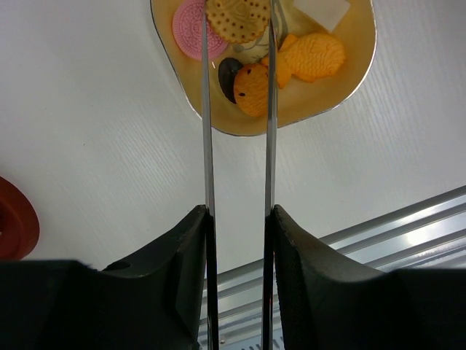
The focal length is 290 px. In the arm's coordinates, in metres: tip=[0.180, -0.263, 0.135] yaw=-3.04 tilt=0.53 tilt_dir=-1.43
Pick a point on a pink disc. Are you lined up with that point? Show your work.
Pink disc: pixel (186, 25)
Going straight down, the gripper lands at: (242, 151)
Offset right in the image ≈ -0.041 m
Offset up in the image ≈ 0.103 m
Image right, in the arm's axes = (cos(yaw), sin(yaw)) = (cos(-3.04), sin(-3.04)) = (-0.995, -0.101)
Image up, in the arm's axes = (-sin(yaw), cos(yaw)) = (0.101, -0.995)
Move = offset right · image right + offset up · image up = -0.041 · (-0.995, -0.101) + 0.103 · (0.101, -0.995) = (0.051, -0.098) m
New position = tip + move = (0.180, -0.263) + (0.051, -0.098) = (0.231, -0.361) m
Length of the move = √(0.051² + (-0.098)²) = 0.110 m
Lined up (within 0.02 m)? 0.110 ≥ 0.02, so no
